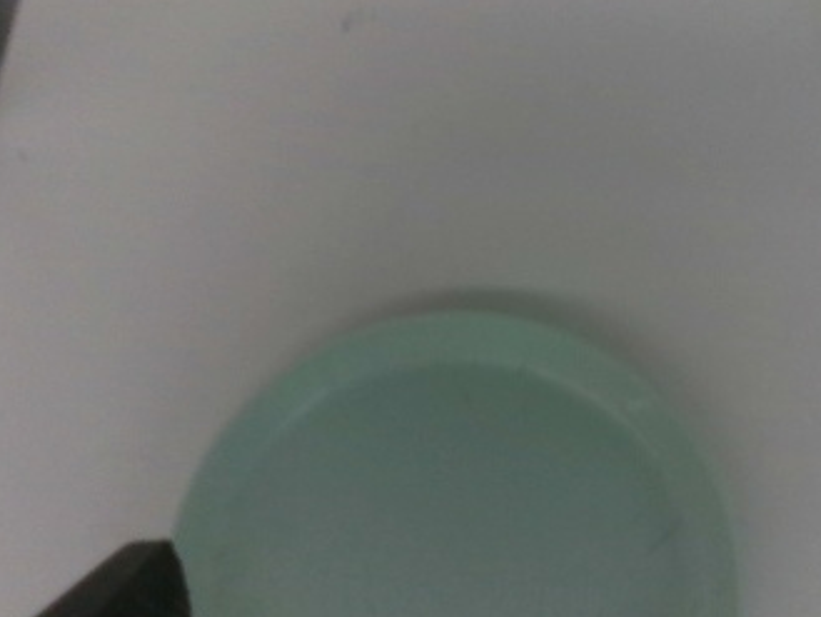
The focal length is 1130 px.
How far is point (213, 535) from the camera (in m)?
0.380
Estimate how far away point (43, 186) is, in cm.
44.5
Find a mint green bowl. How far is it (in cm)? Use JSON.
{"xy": [455, 540], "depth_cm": 38.3}
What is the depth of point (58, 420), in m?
0.402
